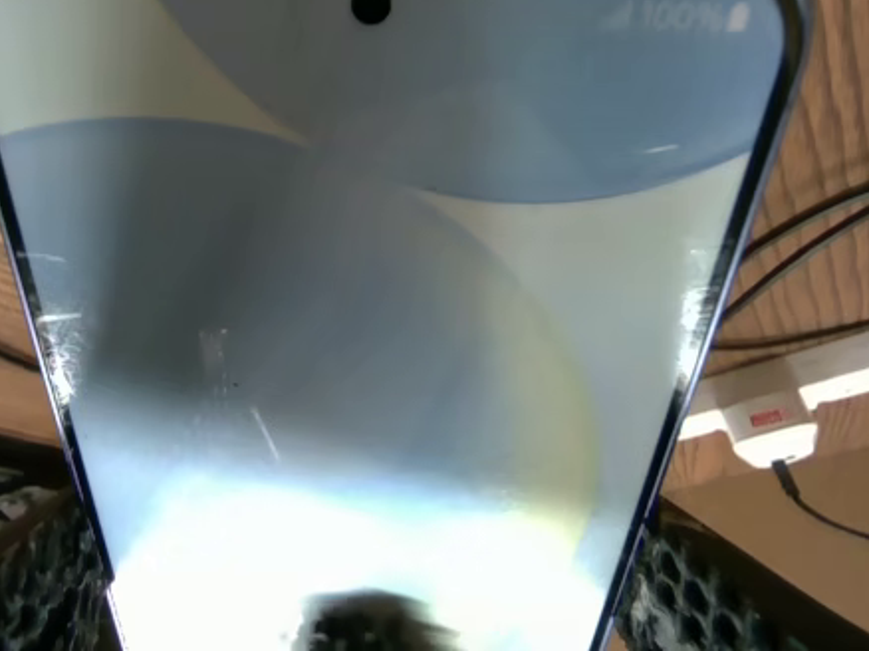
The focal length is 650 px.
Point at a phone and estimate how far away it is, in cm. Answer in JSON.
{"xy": [379, 161], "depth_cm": 6.0}
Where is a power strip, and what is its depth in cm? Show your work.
Position in the image: (754, 401)
Opposite edges: (776, 360), (804, 457)
Span in the image = sqrt((804 - 776)^2 + (457 - 360)^2) = 101 px
True span ≈ 6.6 cm
Distance from the camera = focal length * true span / span in the image = 650 * 6.6 / 101 = 42.5 cm
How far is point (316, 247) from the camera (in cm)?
6.5
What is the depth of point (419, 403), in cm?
7.4
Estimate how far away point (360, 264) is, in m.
0.066
